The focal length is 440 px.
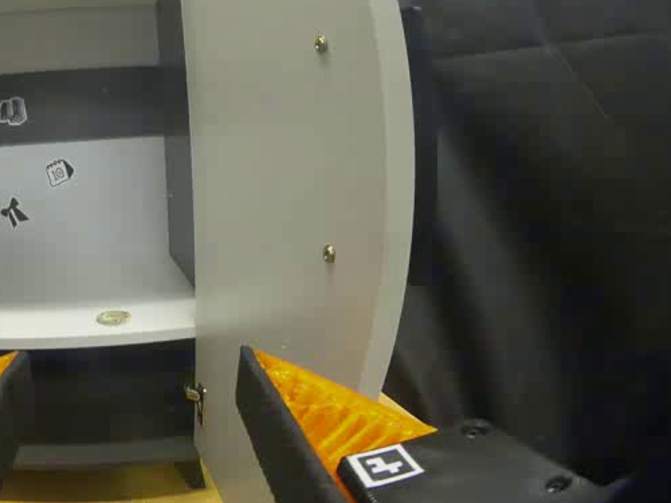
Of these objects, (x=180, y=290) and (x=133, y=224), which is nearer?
(x=180, y=290)

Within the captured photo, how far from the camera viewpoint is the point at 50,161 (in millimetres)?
506

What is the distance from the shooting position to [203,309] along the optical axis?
365mm

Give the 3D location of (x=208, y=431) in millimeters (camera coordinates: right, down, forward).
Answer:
(-104, 208, 389)

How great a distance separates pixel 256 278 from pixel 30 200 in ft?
1.553

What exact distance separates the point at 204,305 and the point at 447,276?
75.8 cm

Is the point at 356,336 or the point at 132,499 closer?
the point at 356,336

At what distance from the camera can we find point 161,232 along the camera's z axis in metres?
0.631

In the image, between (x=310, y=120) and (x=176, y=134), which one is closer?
(x=310, y=120)

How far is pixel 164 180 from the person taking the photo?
2.008ft

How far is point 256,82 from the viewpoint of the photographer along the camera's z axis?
0.215 meters

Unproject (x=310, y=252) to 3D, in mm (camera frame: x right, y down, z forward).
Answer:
(-11, 1, 199)

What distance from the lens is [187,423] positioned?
48.0 cm

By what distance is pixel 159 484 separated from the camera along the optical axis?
480 millimetres

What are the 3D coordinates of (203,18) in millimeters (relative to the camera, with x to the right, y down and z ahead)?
(-84, -197, 266)

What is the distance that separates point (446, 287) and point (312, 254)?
875 mm

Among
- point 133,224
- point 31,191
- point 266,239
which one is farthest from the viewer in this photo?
point 133,224

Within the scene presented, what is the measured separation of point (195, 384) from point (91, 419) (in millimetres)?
174

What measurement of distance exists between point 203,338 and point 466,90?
816mm

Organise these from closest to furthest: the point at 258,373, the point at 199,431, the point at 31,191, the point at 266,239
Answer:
the point at 258,373 < the point at 266,239 < the point at 199,431 < the point at 31,191

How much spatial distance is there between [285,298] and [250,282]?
49 mm

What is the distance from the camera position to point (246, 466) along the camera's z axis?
30.2cm

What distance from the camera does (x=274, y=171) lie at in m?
0.218
